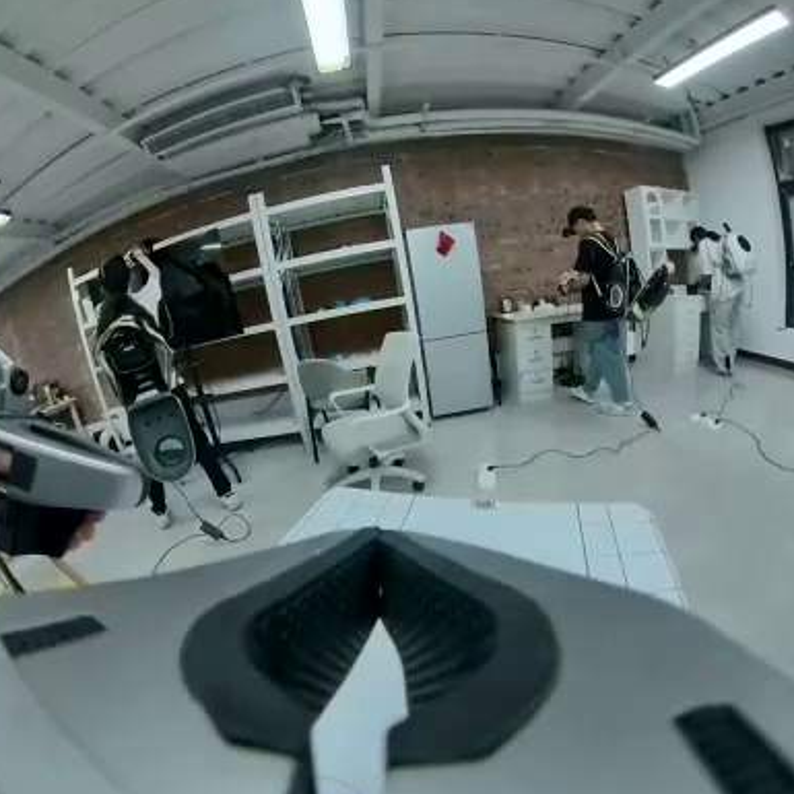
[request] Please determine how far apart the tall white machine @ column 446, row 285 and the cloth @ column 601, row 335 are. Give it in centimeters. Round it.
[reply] ~118 centimeters
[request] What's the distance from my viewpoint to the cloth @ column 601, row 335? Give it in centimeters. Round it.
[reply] ~193 centimeters
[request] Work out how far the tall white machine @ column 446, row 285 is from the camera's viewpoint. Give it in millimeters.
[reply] ~2214 millimeters
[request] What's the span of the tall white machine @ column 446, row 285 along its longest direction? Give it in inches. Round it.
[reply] ~56 inches
